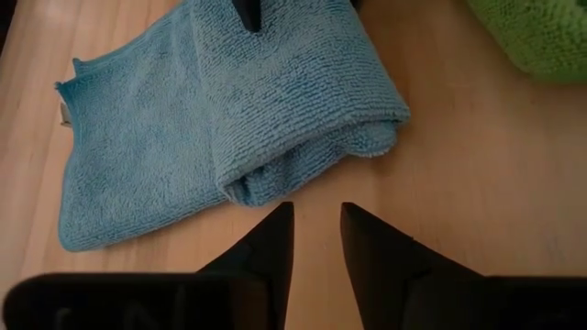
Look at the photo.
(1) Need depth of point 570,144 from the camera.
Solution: roughly 110 mm
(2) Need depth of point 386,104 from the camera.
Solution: roughly 113 mm
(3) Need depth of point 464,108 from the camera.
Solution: roughly 127 mm
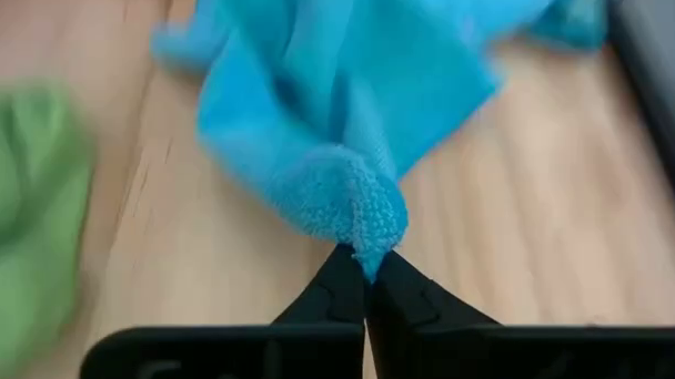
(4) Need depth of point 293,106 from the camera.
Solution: roughly 225 mm
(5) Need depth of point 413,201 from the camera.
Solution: roughly 240 mm
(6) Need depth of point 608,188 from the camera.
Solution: roughly 270 mm
